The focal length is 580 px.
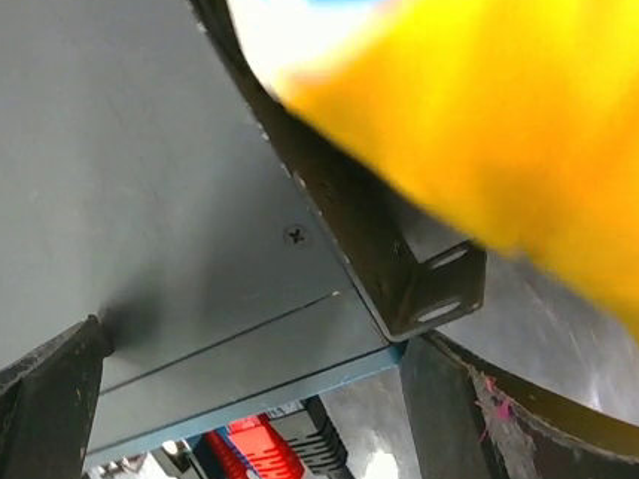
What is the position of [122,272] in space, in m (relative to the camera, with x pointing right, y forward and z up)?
(-0.048, 0.139, -0.008)

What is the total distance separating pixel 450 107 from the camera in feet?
0.331

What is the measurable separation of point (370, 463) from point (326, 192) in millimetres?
120

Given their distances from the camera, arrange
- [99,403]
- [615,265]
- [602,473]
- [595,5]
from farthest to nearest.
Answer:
[99,403] → [615,265] → [595,5] → [602,473]

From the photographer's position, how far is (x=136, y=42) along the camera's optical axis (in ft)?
0.388

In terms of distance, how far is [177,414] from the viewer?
0.493 ft

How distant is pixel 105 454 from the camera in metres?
0.163

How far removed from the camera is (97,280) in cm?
14.2

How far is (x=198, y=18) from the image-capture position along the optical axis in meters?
0.114

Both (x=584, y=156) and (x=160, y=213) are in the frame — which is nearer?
(x=584, y=156)

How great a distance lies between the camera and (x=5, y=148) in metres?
0.135

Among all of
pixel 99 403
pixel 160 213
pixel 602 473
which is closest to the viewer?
pixel 602 473

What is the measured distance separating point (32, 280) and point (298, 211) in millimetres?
78

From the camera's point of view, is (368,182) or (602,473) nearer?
(602,473)

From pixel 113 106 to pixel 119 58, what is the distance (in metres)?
0.010

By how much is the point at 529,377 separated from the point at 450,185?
0.302ft

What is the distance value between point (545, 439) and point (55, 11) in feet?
0.399

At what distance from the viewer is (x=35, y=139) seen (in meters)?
0.132

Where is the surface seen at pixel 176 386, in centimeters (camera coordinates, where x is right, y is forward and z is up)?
(-3.7, 14.7, -3.8)

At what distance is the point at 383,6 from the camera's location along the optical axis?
0.311ft

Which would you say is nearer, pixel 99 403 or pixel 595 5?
pixel 595 5

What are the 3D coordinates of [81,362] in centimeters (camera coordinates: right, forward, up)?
(-5.3, 12.4, -2.7)
